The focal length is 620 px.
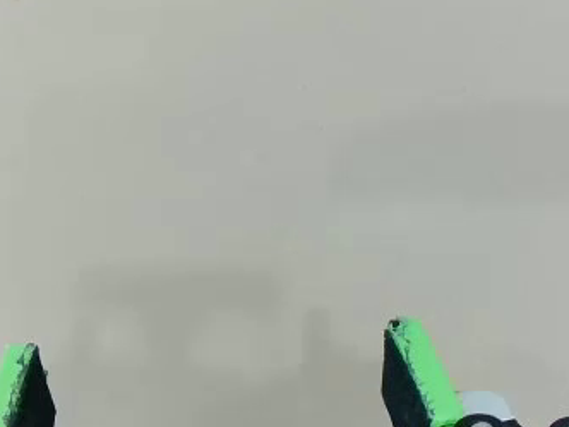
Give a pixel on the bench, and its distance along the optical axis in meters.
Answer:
(261,52), 0.254 meters

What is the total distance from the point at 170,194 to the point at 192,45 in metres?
0.065

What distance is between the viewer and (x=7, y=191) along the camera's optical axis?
0.830ft

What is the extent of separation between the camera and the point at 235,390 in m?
0.243

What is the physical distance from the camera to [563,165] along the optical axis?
0.807ft

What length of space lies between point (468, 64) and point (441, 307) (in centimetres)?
10.3

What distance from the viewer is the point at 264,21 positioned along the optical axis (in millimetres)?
255

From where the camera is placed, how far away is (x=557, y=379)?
23.9 cm

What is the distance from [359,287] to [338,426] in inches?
2.26

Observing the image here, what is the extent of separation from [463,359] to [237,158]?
0.124 metres

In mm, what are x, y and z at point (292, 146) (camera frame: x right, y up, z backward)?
(3, 27, -251)

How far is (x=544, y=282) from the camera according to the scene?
0.243 m

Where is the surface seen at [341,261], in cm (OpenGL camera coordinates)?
(2.3, -1.9, -24.7)

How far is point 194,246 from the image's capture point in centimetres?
24.9

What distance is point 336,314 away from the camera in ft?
0.804
